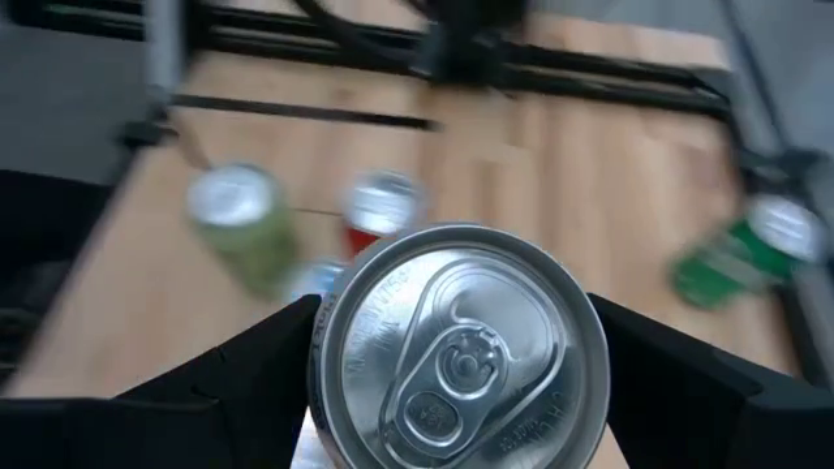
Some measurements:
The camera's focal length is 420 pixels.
- Toward which side of the frame must the silver-topped can at (459,383) be moved to get to the light green can at (239,210)? Say left or right.
- Left.
- When the red can at (386,201) is moved over to the silver-topped can at (459,383), does it end up farther from the camera or closer to it?
- Closer.
- I need the light green can at (239,210) at the red can at (386,201). Do I move it left or right in the picture?
- Right.
- The light green can at (239,210) is where the silver-topped can at (459,383) needs to go. Does it have to move closer to the camera or farther from the camera?
- Farther.
- if the fingers only open to 0.14m, is the light green can at (239,210) narrow enough for them? Answer yes or no.
- Yes.
- Toward the red can at (386,201), does the silver-topped can at (459,383) need to move up or down in the image?
- Up.
- Which vertical direction in the frame gets the light green can at (239,210) over to the silver-topped can at (459,383)?
- Down.
